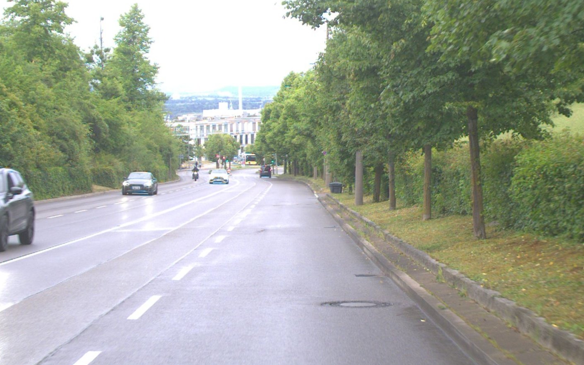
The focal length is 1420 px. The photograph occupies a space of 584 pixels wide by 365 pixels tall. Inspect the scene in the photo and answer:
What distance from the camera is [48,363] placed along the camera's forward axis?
11784mm

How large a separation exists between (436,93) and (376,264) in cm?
484

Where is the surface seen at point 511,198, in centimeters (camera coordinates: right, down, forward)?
(389, 29, 2524)

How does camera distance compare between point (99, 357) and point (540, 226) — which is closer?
point (99, 357)

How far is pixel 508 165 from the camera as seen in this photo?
24320mm

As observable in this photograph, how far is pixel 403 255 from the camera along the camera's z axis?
2550 centimetres

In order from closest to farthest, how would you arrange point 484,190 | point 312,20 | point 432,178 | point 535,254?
point 535,254
point 312,20
point 484,190
point 432,178

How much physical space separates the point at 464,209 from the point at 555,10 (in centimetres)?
1993

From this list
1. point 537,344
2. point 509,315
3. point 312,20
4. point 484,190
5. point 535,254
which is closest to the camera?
point 537,344

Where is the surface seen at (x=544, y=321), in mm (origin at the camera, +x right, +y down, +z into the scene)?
(2184, 1191, 12312)

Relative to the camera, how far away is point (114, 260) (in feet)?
84.1

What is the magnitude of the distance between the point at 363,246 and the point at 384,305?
46.1ft

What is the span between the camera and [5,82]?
66775 millimetres

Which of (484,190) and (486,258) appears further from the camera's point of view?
(484,190)

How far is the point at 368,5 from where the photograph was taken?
23.2 meters

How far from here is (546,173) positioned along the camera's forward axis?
20.4m

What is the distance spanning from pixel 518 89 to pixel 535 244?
15.7 feet

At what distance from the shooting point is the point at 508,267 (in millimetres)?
17913

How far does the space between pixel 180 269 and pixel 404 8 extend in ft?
19.4

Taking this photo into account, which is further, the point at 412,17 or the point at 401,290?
the point at 412,17

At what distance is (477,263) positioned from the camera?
1934cm

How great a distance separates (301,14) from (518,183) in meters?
4.55

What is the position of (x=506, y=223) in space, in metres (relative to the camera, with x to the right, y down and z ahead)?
(3.94, 0.74, 26.21)
